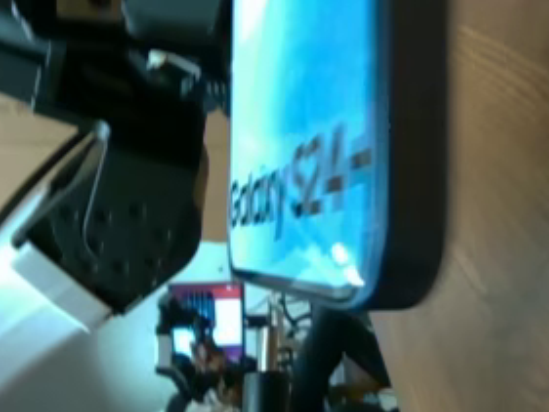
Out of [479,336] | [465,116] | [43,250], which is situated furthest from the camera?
[465,116]

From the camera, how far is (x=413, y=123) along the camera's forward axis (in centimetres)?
5.4

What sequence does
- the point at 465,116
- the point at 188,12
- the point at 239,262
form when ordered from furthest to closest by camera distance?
the point at 465,116, the point at 188,12, the point at 239,262

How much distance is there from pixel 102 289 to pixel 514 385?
0.865 ft

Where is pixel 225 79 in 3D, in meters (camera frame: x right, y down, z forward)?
(-0.015, -0.039, 0.198)

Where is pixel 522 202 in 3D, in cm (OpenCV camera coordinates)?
(15.0, -0.2, 38.1)

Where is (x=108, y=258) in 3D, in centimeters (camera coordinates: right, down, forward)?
(-6.6, 2.1, 25.4)

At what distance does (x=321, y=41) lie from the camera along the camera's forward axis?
6.9cm

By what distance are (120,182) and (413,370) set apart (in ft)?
1.461

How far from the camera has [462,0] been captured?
1.602 feet

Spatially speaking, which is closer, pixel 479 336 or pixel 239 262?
pixel 239 262

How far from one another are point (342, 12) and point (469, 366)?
443 millimetres

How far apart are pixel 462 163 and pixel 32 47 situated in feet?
1.130

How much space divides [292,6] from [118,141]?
170 mm

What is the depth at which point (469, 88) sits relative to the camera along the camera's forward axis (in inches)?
18.39

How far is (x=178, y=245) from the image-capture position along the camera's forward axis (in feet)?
0.835

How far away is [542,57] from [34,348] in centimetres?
30.8

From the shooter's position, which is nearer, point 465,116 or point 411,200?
point 411,200

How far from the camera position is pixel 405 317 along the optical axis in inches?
25.16

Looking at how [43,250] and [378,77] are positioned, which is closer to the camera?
[378,77]

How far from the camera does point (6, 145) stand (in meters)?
0.855

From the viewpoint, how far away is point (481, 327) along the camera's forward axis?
0.440 meters

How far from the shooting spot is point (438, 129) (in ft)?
0.180
